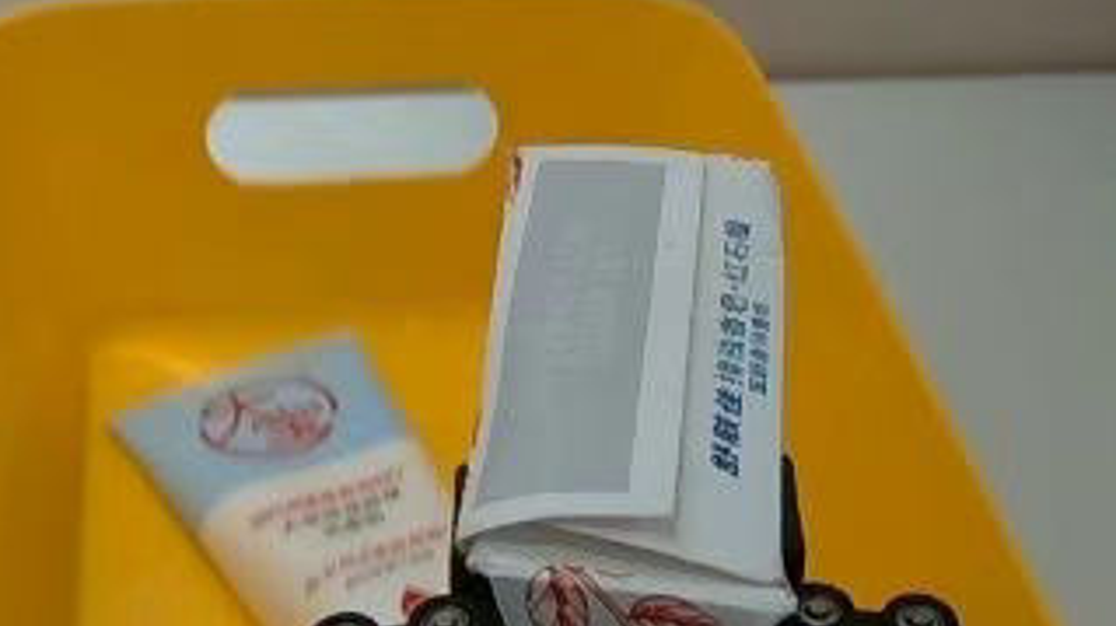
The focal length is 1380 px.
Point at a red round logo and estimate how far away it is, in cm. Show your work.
Location: (281, 414)
Endpoints: (201, 416), (334, 416)
Apparent span = 334 - 201 = 133 px
Physical span ≈ 3.4 cm
Distance from the camera = focal length * physical span / apparent span = 1380 * 3.4 / 133 = 35.3 cm
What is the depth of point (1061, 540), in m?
0.372
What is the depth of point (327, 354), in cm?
38.2
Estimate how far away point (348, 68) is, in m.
0.326
